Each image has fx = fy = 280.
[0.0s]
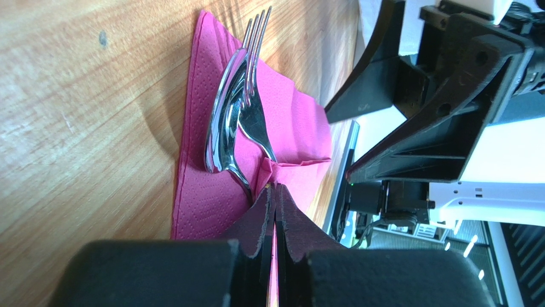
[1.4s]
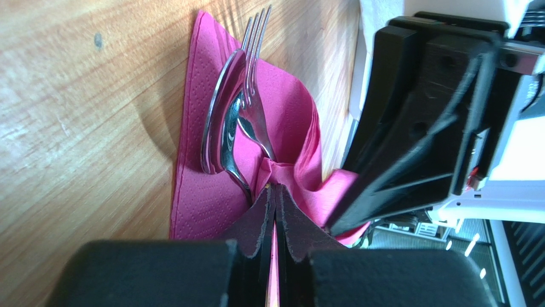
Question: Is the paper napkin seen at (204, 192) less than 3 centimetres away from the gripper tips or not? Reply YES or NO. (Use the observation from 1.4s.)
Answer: NO

